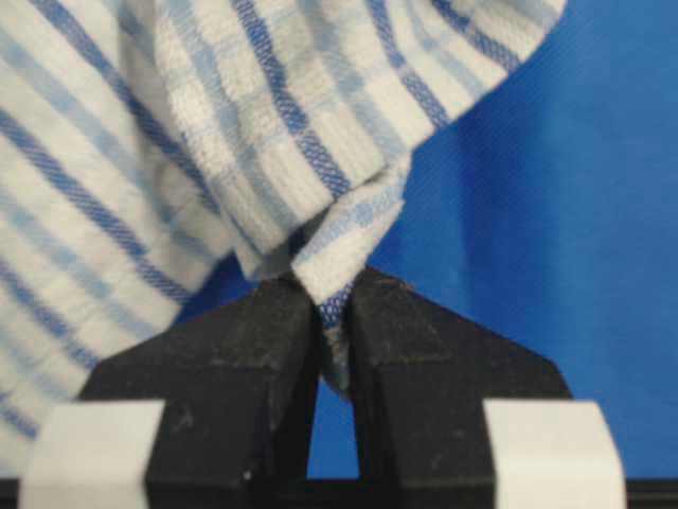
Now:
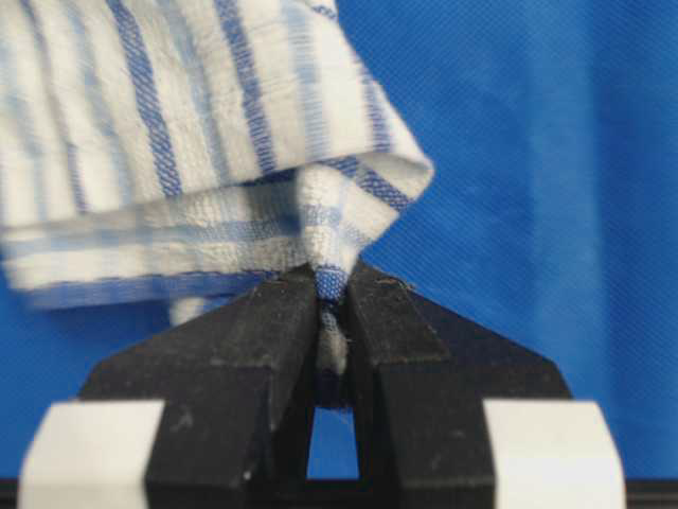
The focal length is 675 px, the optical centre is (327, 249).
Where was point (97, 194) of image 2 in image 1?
out of view
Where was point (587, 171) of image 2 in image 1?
[452, 198]
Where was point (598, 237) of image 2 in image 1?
[463, 261]
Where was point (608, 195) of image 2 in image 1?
[473, 221]
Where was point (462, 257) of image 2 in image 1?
hidden
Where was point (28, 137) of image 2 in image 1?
out of view
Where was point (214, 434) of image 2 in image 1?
on the gripper
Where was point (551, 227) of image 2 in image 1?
[418, 252]
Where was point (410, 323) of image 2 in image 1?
on the gripper
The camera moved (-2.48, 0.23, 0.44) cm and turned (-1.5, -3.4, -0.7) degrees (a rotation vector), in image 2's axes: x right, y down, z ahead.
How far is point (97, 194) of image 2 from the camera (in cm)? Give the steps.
Match in image 1: out of view, so can't triangulate
Depth ≈ 15.6 cm
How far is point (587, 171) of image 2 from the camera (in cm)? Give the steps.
Match in image 1: (452, 198)
Lens distortion: small
Corrected for the turn = (452, 198) rotated by (1.5, 3.4, 0.7) degrees = (495, 181)
Shift in x = 495 − 587 = -92 px
Pixels from centre = 495 − 327 = 168 px
Depth = (focal length × move right − pixels from centre × move ahead) ÷ shift = (675 × (-2.48) − 168 × 0.44) ÷ (-92) = (-1674 − 73.92) ÷ (-92) = -1747.92 ÷ (-92) = 19.0 cm
